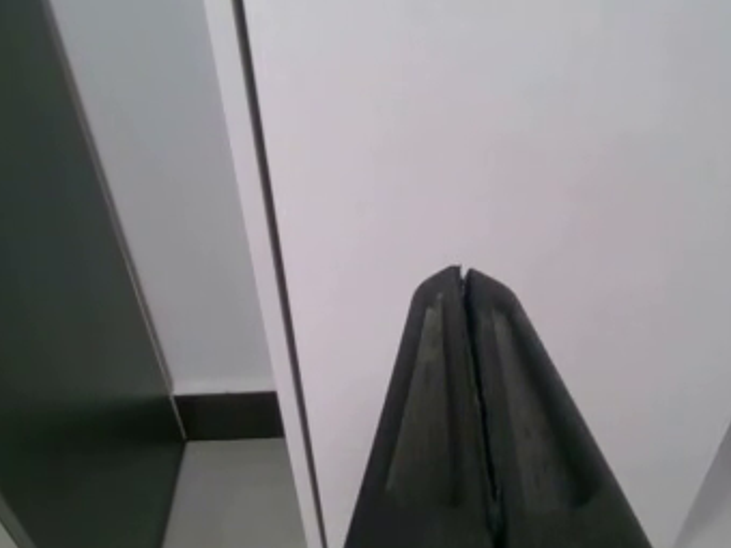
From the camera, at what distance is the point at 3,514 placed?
16.77 inches

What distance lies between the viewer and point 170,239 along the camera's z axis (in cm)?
62.4

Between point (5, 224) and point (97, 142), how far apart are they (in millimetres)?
152

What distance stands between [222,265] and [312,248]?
0.348m

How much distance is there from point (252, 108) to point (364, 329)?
117 millimetres

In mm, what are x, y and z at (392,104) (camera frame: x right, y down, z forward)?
(11, -64, 268)

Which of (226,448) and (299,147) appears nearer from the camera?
(299,147)

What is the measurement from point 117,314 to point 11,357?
6.65 inches

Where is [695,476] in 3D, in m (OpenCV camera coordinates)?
(0.202, 0.123, 0.404)

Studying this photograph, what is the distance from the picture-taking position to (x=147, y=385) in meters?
0.665

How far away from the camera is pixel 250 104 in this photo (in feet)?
0.885

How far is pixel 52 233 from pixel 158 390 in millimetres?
237

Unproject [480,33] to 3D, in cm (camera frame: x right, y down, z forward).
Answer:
(4.2, -8.5, 25.2)

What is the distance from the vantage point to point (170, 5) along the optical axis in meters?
0.510

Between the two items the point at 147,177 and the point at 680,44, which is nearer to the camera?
the point at 680,44

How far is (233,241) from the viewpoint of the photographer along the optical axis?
2.045 feet

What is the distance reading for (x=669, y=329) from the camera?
335 mm

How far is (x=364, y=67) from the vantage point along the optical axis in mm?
260

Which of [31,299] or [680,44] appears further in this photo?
[31,299]

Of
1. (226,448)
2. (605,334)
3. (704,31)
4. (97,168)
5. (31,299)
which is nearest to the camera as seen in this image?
(704,31)

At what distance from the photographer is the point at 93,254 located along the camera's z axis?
56.7 cm

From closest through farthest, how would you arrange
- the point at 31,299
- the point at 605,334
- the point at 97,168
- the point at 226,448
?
the point at 605,334
the point at 31,299
the point at 97,168
the point at 226,448

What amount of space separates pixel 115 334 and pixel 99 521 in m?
0.153
